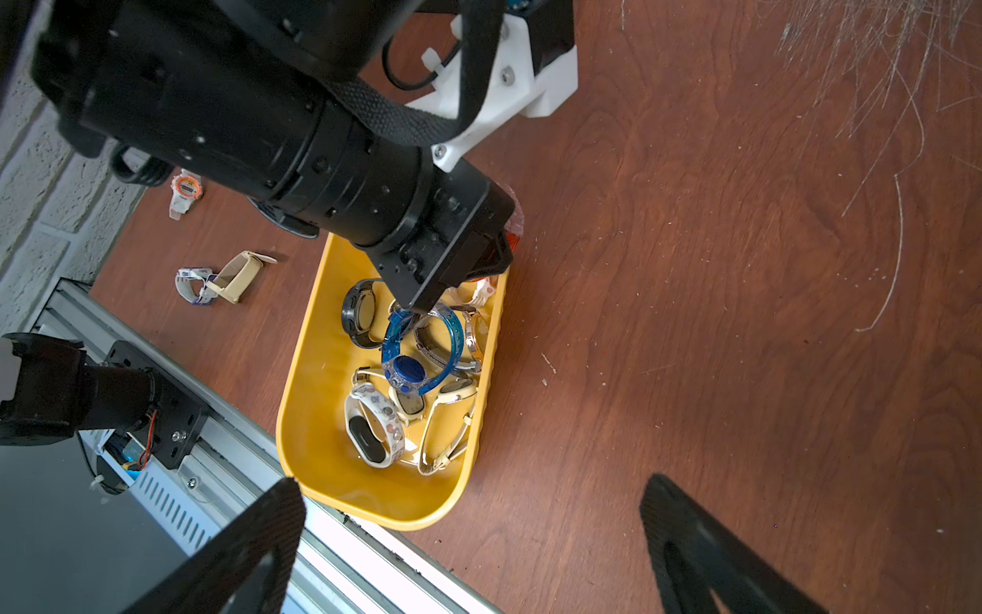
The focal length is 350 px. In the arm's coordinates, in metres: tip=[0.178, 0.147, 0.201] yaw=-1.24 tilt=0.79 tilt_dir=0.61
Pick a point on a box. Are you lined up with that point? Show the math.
Box: pixel (313, 371)
Going straight down, the gripper lands at: (542, 442)
Offset right in the picture: about -0.187 m
Offset up in the picture: about 0.052 m
Picture right, in the arm's axes = (cos(yaw), sin(yaw)) = (cos(-1.24), sin(-1.24)) = (0.325, -0.946)
Picture up, in the arm's axes = (-sin(yaw), cos(yaw)) = (0.946, 0.325)
Move = offset right * picture right + offset up * picture up = -0.187 * (0.325, -0.946) + 0.052 * (0.946, 0.325) = (-0.012, 0.194) m
New position = tip + move = (0.178, 0.147) + (-0.012, 0.194) = (0.166, 0.341) m
Length of the move = sqrt((-0.012)^2 + 0.194^2) = 0.194 m
Lined up (within 0.02 m)? 0.194 >= 0.02, so no
